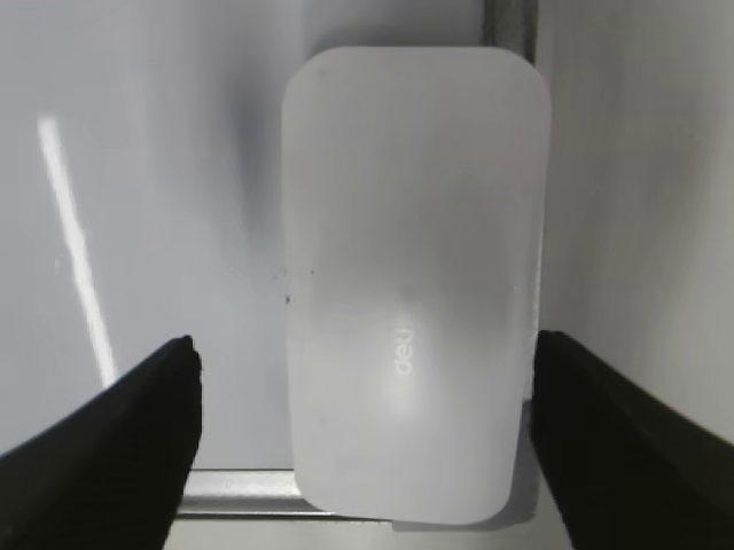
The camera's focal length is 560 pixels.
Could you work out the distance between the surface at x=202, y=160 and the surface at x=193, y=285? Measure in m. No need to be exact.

0.04 m

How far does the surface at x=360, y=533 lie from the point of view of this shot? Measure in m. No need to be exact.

0.22 m

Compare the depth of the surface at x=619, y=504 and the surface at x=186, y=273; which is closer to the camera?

the surface at x=619, y=504

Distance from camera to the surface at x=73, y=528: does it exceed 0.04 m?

yep

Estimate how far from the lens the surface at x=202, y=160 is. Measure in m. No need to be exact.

0.18 m

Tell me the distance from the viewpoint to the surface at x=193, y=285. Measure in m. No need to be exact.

0.19 m

